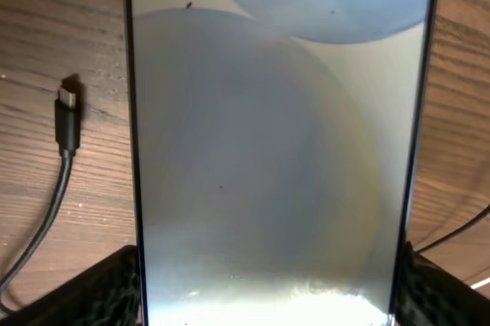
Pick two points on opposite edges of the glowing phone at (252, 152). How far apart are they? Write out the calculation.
Actual size ≈ 7.2 cm
Edges: (134, 152), (417, 152)
Size in the image = 417 − 134 = 283 px
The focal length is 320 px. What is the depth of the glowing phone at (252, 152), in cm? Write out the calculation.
Depth = focal length × actual size / size in the image = 320 × 7.2 / 283 = 8.1 cm
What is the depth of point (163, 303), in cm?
8.6
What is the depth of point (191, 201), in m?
0.080
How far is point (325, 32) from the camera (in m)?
0.071
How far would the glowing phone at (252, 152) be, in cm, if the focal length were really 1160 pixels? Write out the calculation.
Depth = focal length × actual size / size in the image = 1160 × 7.2 / 283 = 29.5 cm
